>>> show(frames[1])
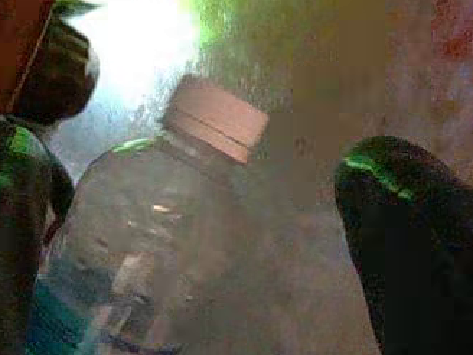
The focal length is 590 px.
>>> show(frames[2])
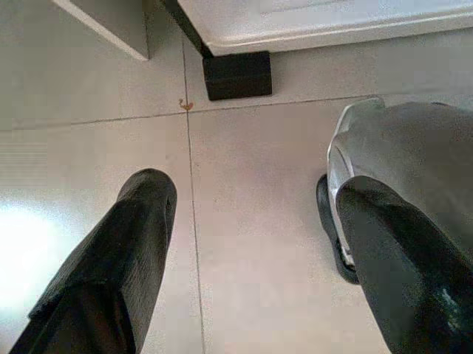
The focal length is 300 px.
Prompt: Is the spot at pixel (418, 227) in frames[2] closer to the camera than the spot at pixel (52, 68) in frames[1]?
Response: yes

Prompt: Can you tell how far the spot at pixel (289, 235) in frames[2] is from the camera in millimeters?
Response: 532

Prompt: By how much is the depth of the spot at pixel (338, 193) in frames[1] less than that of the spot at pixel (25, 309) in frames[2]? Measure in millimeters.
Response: 492

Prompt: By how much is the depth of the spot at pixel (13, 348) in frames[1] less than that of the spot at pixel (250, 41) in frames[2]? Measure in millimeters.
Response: 375

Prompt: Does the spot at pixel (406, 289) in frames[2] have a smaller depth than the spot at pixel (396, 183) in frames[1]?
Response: yes

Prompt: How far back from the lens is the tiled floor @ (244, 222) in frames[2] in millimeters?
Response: 543

